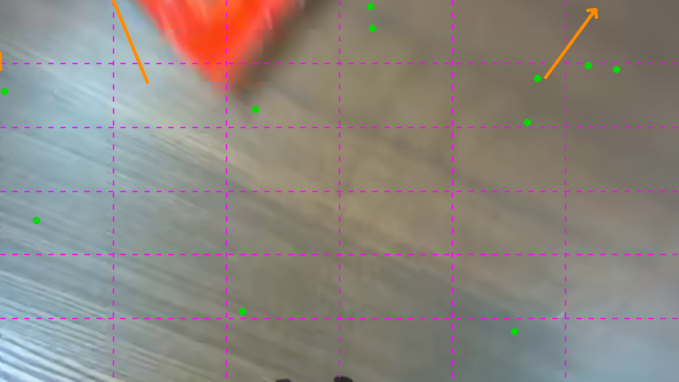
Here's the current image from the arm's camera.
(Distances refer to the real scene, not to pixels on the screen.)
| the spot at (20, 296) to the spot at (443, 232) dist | 9 inches |
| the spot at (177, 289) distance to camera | 11 inches |
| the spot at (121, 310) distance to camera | 10 inches |
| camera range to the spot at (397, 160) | 11 inches |
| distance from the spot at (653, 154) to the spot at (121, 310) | 12 inches |
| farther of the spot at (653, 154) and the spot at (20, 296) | the spot at (653, 154) |
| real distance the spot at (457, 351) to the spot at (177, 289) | 6 inches |
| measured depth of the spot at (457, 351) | 11 inches |
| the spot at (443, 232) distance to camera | 11 inches |
